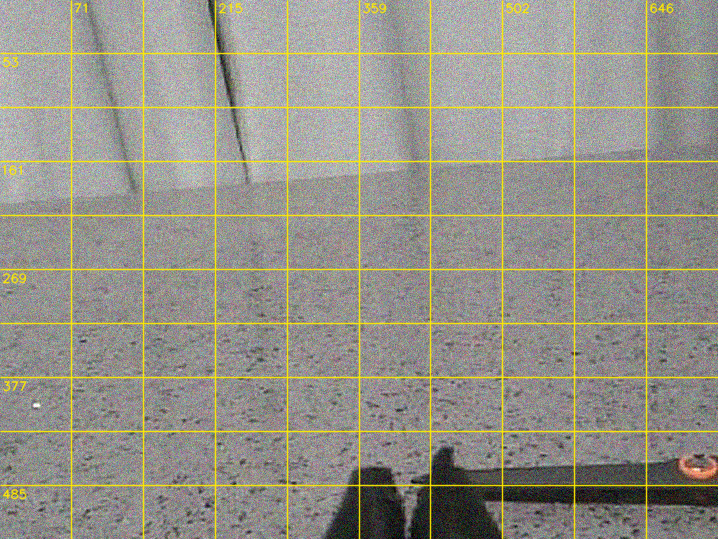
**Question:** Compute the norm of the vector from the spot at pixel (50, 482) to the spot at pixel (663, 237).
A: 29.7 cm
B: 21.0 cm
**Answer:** A

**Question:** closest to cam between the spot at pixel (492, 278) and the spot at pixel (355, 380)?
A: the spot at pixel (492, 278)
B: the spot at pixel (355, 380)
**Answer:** B

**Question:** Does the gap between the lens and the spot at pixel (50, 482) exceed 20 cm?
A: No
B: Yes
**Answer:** B

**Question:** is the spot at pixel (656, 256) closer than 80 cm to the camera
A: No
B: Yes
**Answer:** B

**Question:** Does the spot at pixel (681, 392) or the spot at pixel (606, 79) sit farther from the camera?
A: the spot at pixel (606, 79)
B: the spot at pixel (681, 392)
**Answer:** A

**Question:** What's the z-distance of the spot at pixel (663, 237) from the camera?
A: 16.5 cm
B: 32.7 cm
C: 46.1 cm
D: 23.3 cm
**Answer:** C

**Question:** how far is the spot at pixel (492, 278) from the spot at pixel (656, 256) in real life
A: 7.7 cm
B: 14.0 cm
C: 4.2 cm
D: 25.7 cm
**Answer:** A

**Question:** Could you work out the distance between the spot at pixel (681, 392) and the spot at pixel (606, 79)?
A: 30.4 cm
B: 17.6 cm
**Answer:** A

